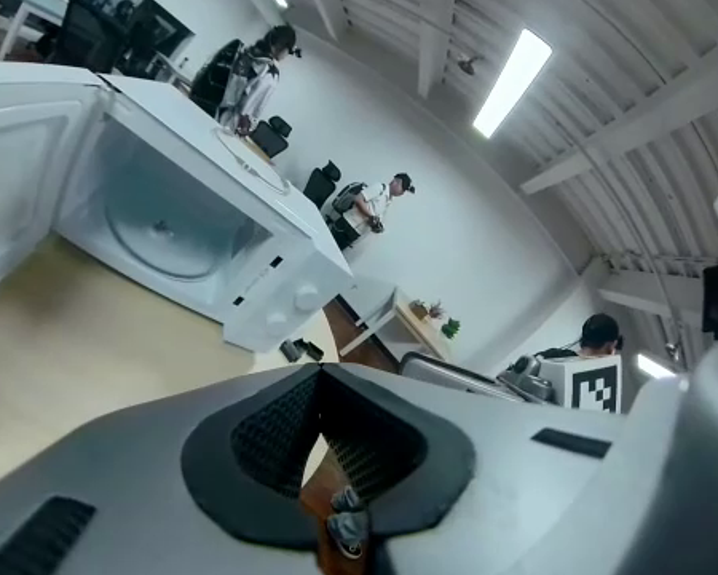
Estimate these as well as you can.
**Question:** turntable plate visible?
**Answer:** yes

